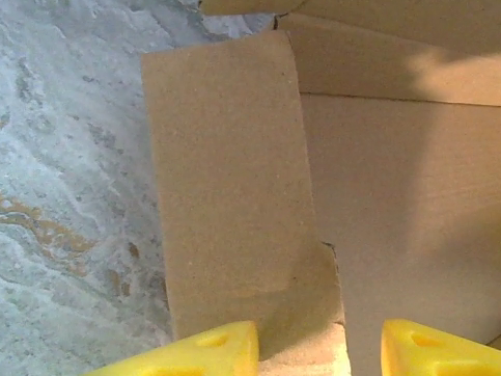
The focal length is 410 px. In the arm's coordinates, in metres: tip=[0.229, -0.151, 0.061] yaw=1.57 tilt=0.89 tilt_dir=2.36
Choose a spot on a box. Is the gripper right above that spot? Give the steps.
Box: at (429, 56)
Spot straight below the gripper: (317, 343)
Gap right in the picture ≈ 0.058 m
Gap up in the picture ≈ 0.089 m
Picture right, in the arm's axes = (cos(yaw), sin(yaw)) = (cos(1.57), sin(1.57)) = (0.001, 1.000)
Picture up, in the arm's axes = (-sin(yaw), cos(yaw)) = (-1.000, 0.001)
Move = gap right × picture right + gap up × picture up = 0.058 × (0.001, 1.000) + 0.089 × (-1.000, 0.001) = (-0.089, 0.058) m
New position = tip + move = (0.229, -0.151) + (-0.089, 0.058) = (0.140, -0.093) m
Length of the move = √((-0.089)² + 0.058²) = 0.106 m
Lined up (within 0.02 m)? 0.106 ≥ 0.02, so no
